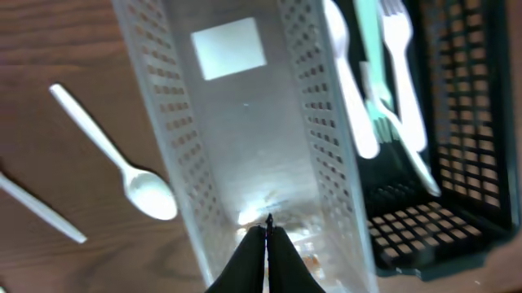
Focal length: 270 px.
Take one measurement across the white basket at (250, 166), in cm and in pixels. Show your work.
Physical size ~ 12.7 cm
Edge pixels: (164, 163), (347, 123)
Apparent size = sqrt((347 - 164)**2 + (163 - 123)**2) = 187 px
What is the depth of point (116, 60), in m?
0.25
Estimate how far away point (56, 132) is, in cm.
25.5
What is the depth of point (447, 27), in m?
0.22
